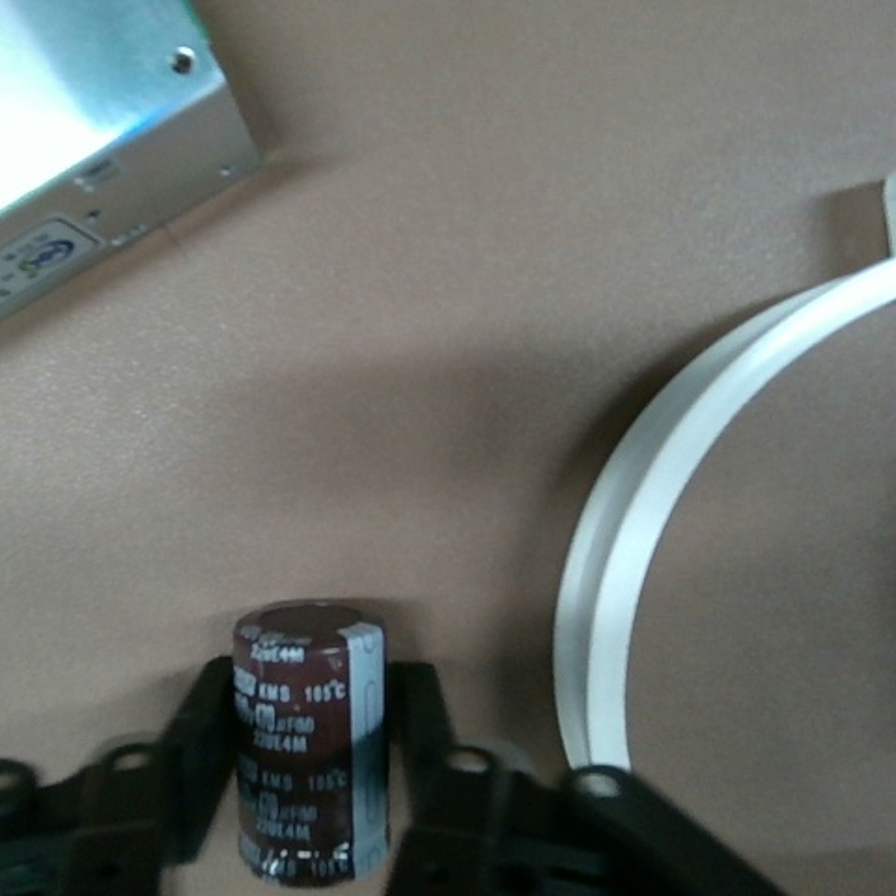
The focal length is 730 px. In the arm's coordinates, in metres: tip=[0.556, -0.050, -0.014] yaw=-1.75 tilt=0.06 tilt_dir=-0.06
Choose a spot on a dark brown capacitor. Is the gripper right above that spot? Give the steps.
Dark brown capacitor: pixel (301, 738)
Where the gripper would land: (317, 729)
Offset right in the image ≈ 0.000 m
Offset up in the image ≈ 0.012 m
Image right, in the arm's axes = (cos(yaw), sin(yaw)) = (cos(-1.75), sin(-1.75)) = (-0.178, -0.984)
Image up, in the arm's axes = (-sin(yaw), cos(yaw)) = (0.984, -0.178)
Move = offset right × image right + offset up × image up = 0.000 × (-0.178, -0.984) + 0.012 × (0.984, -0.178) = (0.012, -0.002) m
Target = tip + move = (0.556, -0.050) + (0.012, -0.002) = (0.568, -0.052) m
Distance to move = √(0.012² + (-0.002)²) = 0.012 m
Lined up (within 0.02 m)? 0.012 < 0.02, so yes
